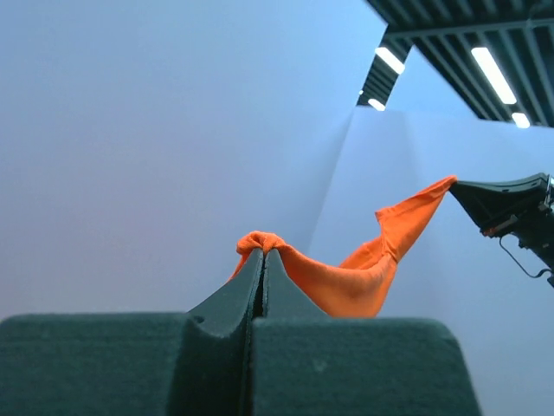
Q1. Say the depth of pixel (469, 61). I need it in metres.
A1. 2.751m

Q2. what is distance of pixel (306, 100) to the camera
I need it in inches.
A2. 40.9in

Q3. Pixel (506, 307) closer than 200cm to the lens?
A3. yes

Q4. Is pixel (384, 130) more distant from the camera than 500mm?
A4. yes

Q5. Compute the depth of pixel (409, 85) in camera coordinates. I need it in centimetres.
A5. 124.8cm

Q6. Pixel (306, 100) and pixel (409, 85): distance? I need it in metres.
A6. 0.469m

